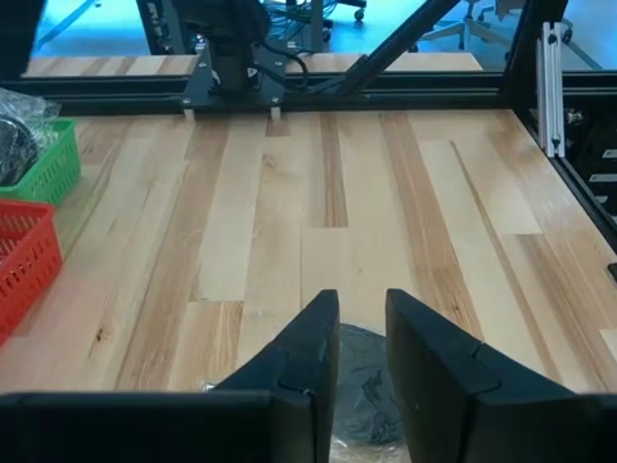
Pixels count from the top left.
larger camera distance the spot at pixel x=260, y=251 or the spot at pixel x=58, y=53: the spot at pixel x=58, y=53
larger camera distance the spot at pixel x=202, y=181 or the spot at pixel x=129, y=19: the spot at pixel x=129, y=19
larger camera distance the spot at pixel x=241, y=35 or the spot at pixel x=469, y=34: the spot at pixel x=469, y=34
the spot at pixel x=474, y=103 depth estimate: 52.5cm
the spot at pixel x=260, y=251 ↔ the spot at pixel x=469, y=34 distance: 290.3cm
